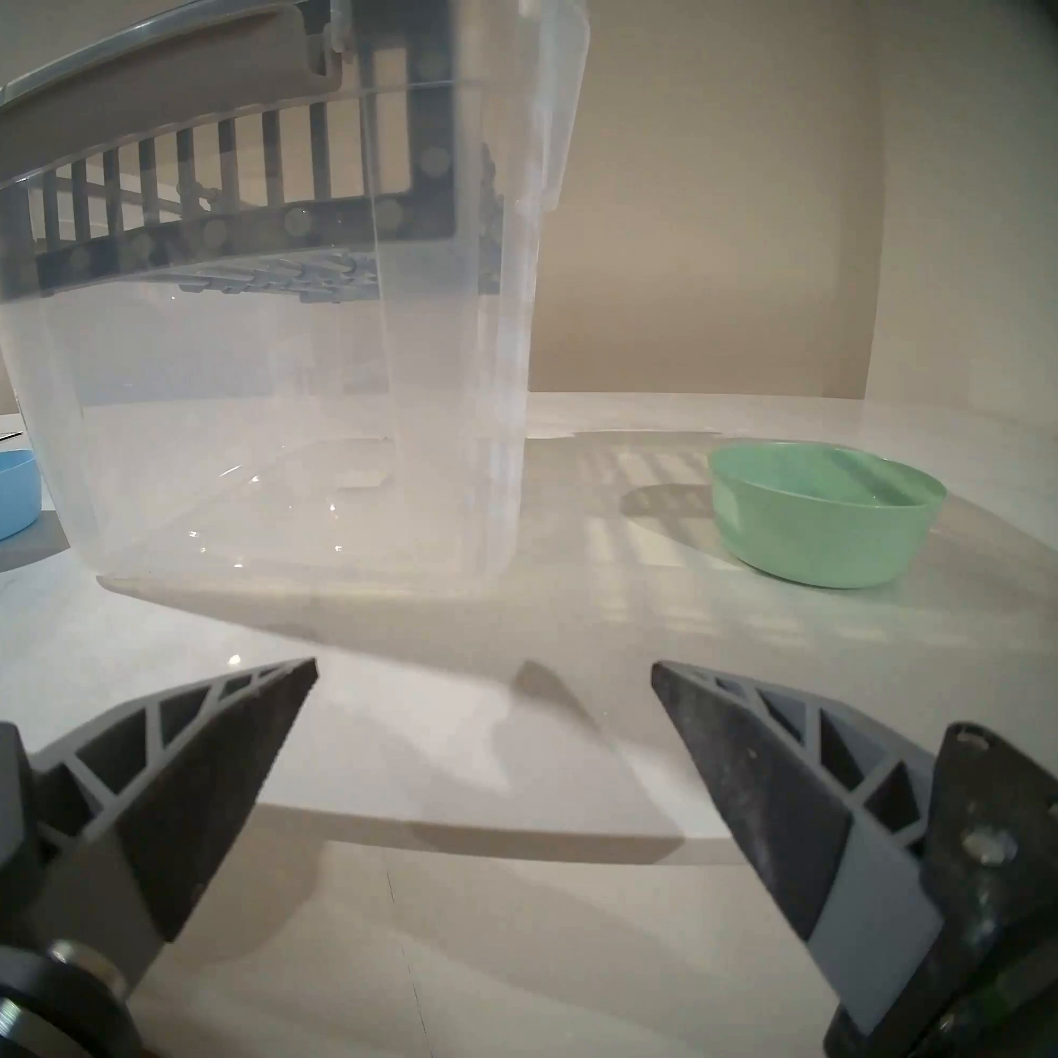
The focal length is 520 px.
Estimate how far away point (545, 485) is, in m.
0.393
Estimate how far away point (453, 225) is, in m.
0.167
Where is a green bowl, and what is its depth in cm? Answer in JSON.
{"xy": [827, 515], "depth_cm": 20.9}
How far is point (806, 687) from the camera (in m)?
0.168
